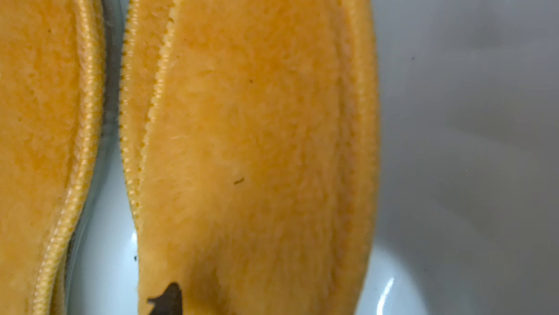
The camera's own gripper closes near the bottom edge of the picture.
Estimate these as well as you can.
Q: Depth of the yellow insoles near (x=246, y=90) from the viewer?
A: 7.9 centimetres
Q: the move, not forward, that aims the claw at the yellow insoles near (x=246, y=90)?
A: left 0.1 centimetres, then up 6.0 centimetres
